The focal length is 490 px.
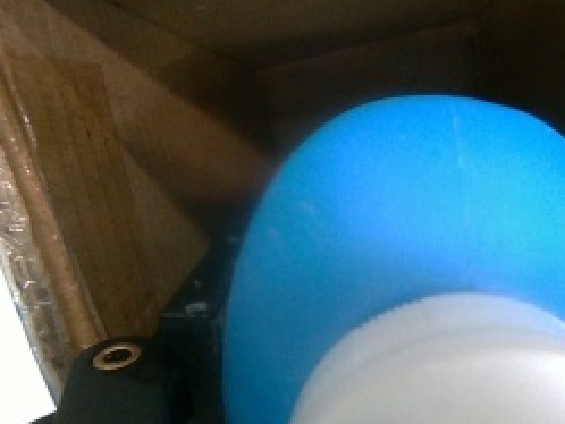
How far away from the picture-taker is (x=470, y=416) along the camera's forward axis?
4.9 centimetres

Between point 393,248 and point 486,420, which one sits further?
point 393,248

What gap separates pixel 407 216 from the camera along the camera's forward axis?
7.6 cm

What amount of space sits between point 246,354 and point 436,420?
0.135ft

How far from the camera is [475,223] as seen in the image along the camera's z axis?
7.5cm

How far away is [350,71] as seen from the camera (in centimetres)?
23.3

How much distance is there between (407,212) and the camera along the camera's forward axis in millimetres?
76

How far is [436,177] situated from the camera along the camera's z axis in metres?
0.077

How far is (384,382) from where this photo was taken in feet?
0.184

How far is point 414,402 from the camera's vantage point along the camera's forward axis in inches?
2.07

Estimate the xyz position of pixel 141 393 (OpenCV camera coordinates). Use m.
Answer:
(-0.021, 0.027, 0.076)

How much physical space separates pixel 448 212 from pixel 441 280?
0.011m

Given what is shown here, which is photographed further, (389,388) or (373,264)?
(373,264)

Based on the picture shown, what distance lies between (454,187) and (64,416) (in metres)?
0.067

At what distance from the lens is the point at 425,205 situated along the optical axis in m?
0.076

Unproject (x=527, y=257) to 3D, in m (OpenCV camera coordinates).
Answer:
(0.040, 0.007, 0.075)

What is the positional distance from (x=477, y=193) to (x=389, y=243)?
1.7 centimetres

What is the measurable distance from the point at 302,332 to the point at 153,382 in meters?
0.024

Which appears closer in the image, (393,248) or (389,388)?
(389,388)

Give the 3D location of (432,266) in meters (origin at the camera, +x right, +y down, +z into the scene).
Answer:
(0.023, 0.008, 0.074)
